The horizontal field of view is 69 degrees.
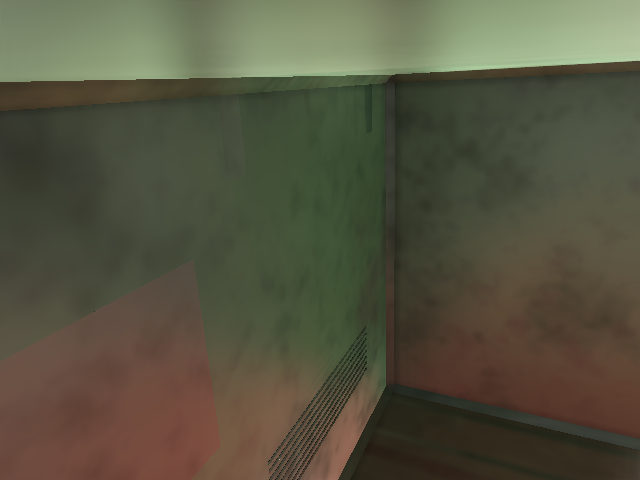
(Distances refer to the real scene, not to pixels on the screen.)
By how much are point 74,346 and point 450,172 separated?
996 mm

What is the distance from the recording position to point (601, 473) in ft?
3.73

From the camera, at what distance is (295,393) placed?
86.7 cm

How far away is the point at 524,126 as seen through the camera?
109.6 cm

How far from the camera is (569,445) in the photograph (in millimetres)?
1225

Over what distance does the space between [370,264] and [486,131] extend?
0.44 m

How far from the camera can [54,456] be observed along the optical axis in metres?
0.42

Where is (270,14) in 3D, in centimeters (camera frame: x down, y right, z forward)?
(-4.0, -0.9, 8.2)

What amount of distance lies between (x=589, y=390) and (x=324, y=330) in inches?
30.60

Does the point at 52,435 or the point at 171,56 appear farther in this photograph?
the point at 52,435

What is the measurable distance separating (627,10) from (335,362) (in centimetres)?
99.5

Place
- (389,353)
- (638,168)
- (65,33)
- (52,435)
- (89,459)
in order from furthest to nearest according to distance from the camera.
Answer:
(389,353) > (638,168) > (89,459) > (52,435) > (65,33)

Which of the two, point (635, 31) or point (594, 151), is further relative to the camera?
point (594, 151)

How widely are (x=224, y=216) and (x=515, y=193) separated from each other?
2.678 ft

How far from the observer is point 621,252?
1092 mm

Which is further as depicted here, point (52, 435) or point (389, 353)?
point (389, 353)

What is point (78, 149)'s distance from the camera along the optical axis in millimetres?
412

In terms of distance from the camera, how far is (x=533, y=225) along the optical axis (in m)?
1.16

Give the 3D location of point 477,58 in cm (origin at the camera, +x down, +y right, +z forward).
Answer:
(-13.8, 11.9, 35.1)

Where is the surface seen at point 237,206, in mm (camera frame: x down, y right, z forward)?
(-46, -114, 642)

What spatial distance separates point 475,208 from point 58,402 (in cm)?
103.8

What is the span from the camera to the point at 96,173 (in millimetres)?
432

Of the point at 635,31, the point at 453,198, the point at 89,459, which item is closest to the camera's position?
the point at 635,31
